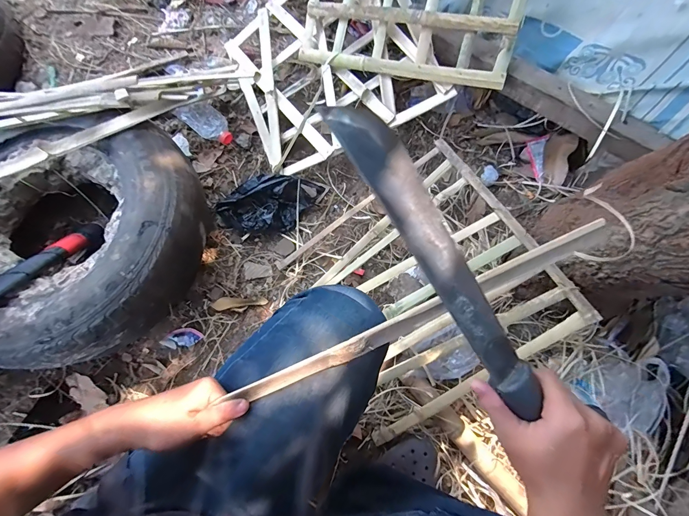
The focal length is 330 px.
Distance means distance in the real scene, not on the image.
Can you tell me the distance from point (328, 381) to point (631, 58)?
925 mm

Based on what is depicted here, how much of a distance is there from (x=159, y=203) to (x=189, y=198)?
6.0 centimetres

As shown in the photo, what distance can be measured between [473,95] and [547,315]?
2.107 feet

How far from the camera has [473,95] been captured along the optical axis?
950 mm

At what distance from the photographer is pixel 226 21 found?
3.778 ft

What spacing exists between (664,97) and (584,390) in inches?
25.34

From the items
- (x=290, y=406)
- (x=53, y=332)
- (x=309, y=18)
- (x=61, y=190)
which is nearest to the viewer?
(x=290, y=406)

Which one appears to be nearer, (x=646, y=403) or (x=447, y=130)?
(x=646, y=403)

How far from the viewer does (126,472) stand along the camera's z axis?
1.314 ft

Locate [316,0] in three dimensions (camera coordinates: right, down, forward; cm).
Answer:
(-7.4, -67.8, 86.1)

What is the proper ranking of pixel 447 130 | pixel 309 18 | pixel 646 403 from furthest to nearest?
1. pixel 447 130
2. pixel 309 18
3. pixel 646 403

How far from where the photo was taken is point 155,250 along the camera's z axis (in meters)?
0.637

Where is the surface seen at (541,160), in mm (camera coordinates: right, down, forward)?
(534, -265, 887)

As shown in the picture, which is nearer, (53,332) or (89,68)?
(53,332)

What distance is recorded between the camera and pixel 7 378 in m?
0.805

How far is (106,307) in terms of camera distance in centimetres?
59.9

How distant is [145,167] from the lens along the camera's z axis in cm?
68.4

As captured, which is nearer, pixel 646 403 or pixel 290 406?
pixel 290 406

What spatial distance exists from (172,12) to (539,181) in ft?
4.371

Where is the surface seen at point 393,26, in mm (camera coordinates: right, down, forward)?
(123, -586, 828)

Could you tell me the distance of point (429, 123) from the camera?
996 mm

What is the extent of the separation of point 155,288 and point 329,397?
472 millimetres

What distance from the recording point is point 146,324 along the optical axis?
2.244ft
